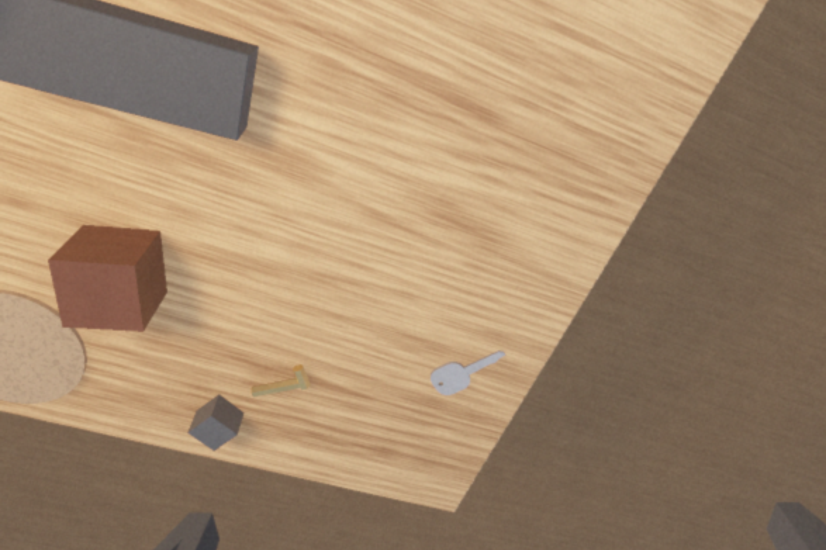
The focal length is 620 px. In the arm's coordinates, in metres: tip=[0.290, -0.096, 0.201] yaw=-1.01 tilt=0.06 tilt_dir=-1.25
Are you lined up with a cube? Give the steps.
Cube: pixel (109, 277)
Where the gripper would land: (426, 112)
Offset right in the image ~ -0.188 m
Offset up in the image ~ -0.079 m
Image right, in the arm's axes = (cos(yaw), sin(yaw)) = (cos(-1.01), sin(-1.01)) = (0.532, -0.847)
Image up, in the arm's axes = (-sin(yaw), cos(yaw)) = (0.847, 0.532)
Move = offset right * image right + offset up * image up = -0.188 * (0.532, -0.847) + (-0.079) * (0.847, 0.532) = (-0.167, 0.117) m
Goal = tip + move = (0.290, -0.096) + (-0.167, 0.117) = (0.123, 0.021) m
Length of the move = sqrt((-0.167)**2 + 0.117**2) = 0.204 m
Lined up (within 0.02 m)? 0.204 >= 0.02, so no
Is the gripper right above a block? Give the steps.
Block: pixel (124, 59)
Where the gripper would land: (426, 112)
Offset right in the image ~ -0.156 m
Offset up in the image ~ 0.038 m
Image right, in the arm's axes = (cos(yaw), sin(yaw)) = (cos(-1.01), sin(-1.01)) = (0.532, -0.847)
Image up, in the arm's axes = (-sin(yaw), cos(yaw)) = (0.847, 0.532)
Move = offset right * image right + offset up * image up = -0.156 * (0.532, -0.847) + 0.038 * (0.847, 0.532) = (-0.051, 0.152) m
Goal = tip + move = (0.290, -0.096) + (-0.051, 0.152) = (0.239, 0.056) m
Length of the move = sqrt((-0.051)**2 + 0.152**2) = 0.160 m
Lined up (within 0.02 m)? 0.160 >= 0.02, so no
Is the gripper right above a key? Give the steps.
Key: pixel (459, 373)
Where the gripper would land: (426, 112)
Offset right in the image ~ 0.022 m
Offset up in the image ~ -0.199 m
Image right, in the arm's axes = (cos(yaw), sin(yaw)) = (cos(-1.01), sin(-1.01)) = (0.532, -0.847)
Image up, in the arm's axes = (-sin(yaw), cos(yaw)) = (0.847, 0.532)
Move = offset right * image right + offset up * image up = 0.022 * (0.532, -0.847) + (-0.199) * (0.847, 0.532) = (-0.157, -0.125) m
Goal = tip + move = (0.290, -0.096) + (-0.157, -0.125) = (0.133, -0.221) m
Length of the move = sqrt((-0.157)**2 + (-0.125)**2) = 0.201 m
Lined up (within 0.02 m)? 0.201 >= 0.02, so no
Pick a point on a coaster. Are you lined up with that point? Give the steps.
Coaster: pixel (37, 350)
Where the gripper would land: (426, 112)
Offset right in the image ~ -0.273 m
Offset up in the image ~ -0.159 m
Image right, in the arm's axes = (cos(yaw), sin(yaw)) = (cos(-1.01), sin(-1.01)) = (0.532, -0.847)
Image up, in the arm's axes = (-sin(yaw), cos(yaw)) = (0.847, 0.532)
Move = offset right * image right + offset up * image up = -0.273 * (0.532, -0.847) + (-0.159) * (0.847, 0.532) = (-0.280, 0.147) m
Goal = tip + move = (0.290, -0.096) + (-0.280, 0.147) = (0.010, 0.051) m
Length of the move = sqrt((-0.280)**2 + 0.147**2) = 0.316 m
Lined up (within 0.02 m)? 0.316 >= 0.02, so no
